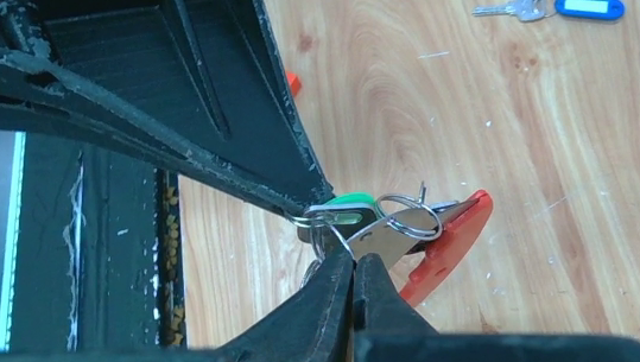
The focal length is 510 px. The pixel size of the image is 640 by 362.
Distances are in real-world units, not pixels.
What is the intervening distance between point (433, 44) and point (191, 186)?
21.5cm

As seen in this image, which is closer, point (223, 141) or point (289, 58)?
point (223, 141)

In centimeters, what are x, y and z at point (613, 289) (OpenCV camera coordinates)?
(18.0, 6.6, 29.2)

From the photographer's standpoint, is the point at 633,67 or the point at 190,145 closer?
the point at 190,145

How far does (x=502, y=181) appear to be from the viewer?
335 millimetres

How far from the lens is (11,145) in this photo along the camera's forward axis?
1.520ft

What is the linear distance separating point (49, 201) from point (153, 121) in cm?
33.5

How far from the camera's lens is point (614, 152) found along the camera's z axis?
1.049 ft

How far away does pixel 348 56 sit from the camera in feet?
1.323

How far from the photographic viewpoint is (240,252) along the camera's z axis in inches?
14.63

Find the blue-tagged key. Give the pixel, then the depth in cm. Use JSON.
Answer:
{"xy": [565, 6], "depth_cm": 35.9}

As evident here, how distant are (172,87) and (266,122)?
0.093 feet

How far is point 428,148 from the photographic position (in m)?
0.358

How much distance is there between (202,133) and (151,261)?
26.6cm

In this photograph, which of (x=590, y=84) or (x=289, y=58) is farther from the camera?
(x=289, y=58)

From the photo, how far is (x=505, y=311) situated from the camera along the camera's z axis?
306mm

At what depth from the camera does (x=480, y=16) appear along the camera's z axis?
0.383 metres

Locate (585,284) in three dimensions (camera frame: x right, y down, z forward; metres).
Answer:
(0.165, 0.064, 0.298)
